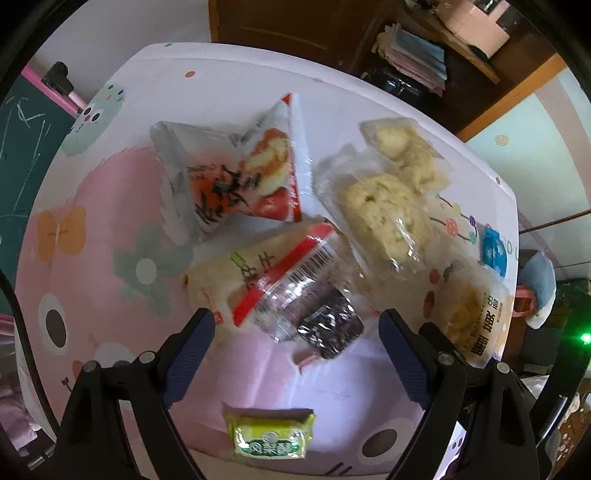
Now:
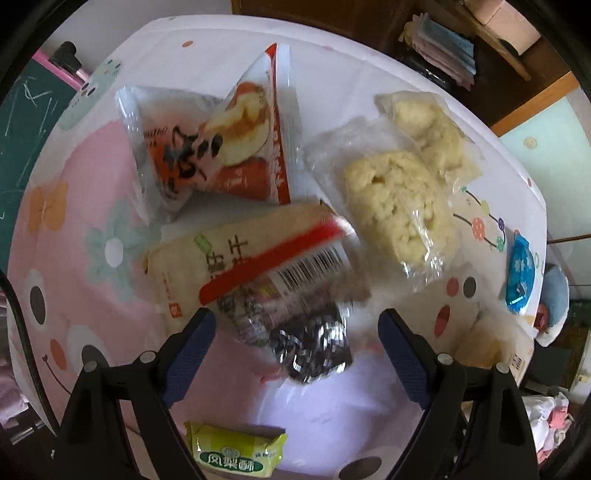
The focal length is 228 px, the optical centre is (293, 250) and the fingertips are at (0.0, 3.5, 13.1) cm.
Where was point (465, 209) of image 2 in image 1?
[439, 212]
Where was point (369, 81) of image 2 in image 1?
[355, 109]
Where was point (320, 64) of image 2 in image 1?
[313, 98]
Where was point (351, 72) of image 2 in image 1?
[339, 102]
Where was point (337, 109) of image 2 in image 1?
[331, 139]
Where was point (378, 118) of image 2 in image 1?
[365, 145]
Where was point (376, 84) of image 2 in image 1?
[361, 112]
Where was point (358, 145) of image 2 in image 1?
[353, 172]
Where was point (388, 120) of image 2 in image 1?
[374, 148]
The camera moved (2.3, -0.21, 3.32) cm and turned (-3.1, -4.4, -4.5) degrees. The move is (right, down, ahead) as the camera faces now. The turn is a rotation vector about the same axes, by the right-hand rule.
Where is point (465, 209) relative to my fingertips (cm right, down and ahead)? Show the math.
In image 1: (439, 212)
Lens distortion: too large to triangulate
Estimated depth ≈ 14.0 cm
Right of the camera ≈ 13.6 cm
Down from the camera ≈ -3.2 cm
From the fingertips = (right, down, depth) − fingertips = (13.6, -3.2, 14.0) − (0.0, 3.5, 13.1) = (13.6, -6.7, 0.9) cm
Between the fingers? no
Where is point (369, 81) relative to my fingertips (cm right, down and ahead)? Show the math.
In image 1: (355, 109)
Lens distortion: too large to triangulate
Estimated depth ≈ 14.3 cm
Right of the camera ≈ 6.3 cm
Down from the camera ≈ -14.2 cm
From the fingertips = (right, down, depth) − fingertips = (6.3, -14.2, 14.3) − (0.0, 3.5, 13.1) = (6.3, -17.7, 1.2) cm
Between the fingers? no
